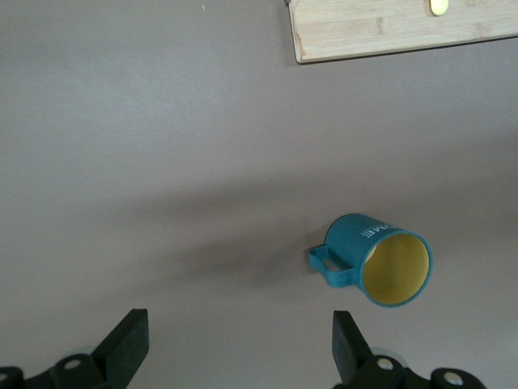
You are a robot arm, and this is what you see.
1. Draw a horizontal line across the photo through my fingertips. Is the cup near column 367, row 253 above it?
Yes
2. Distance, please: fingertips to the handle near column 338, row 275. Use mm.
171 mm
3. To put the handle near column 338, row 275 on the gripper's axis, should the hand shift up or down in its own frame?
Down
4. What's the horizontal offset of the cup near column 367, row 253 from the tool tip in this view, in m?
Right 0.111 m
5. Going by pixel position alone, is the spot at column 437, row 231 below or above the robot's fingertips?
Above
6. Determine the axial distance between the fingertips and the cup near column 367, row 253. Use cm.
13.5 cm
